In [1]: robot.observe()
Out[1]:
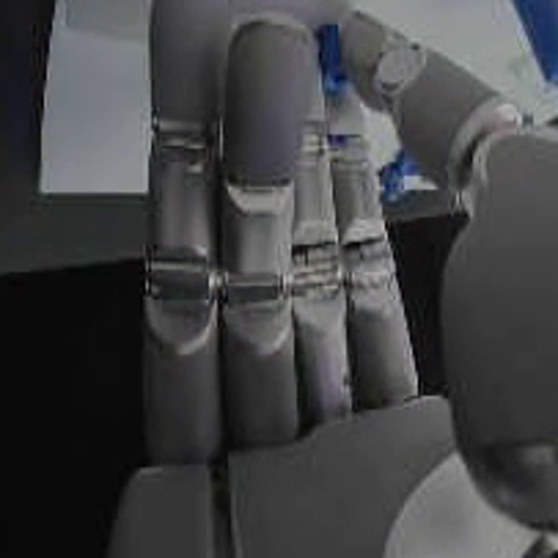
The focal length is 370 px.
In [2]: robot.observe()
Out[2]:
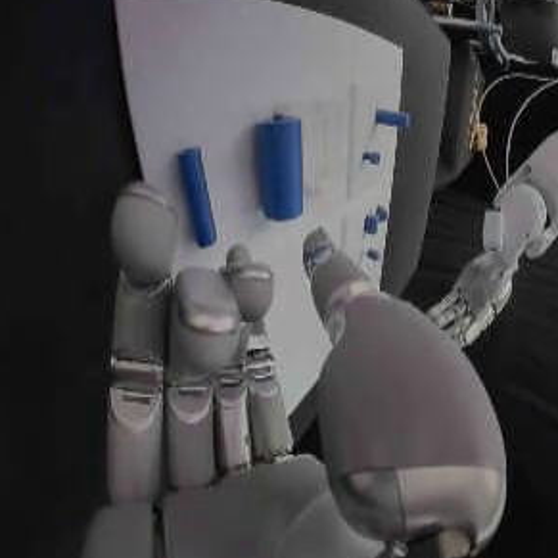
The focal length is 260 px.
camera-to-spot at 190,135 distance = 14.6 cm
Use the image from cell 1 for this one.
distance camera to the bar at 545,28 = 8.4 cm
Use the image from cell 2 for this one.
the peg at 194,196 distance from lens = 14.3 cm
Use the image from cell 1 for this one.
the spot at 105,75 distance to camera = 12.1 cm
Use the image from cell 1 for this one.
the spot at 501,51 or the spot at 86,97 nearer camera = the spot at 86,97
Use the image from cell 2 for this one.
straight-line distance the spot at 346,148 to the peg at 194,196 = 18.8 cm
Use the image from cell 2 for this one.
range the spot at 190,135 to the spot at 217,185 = 3.4 cm
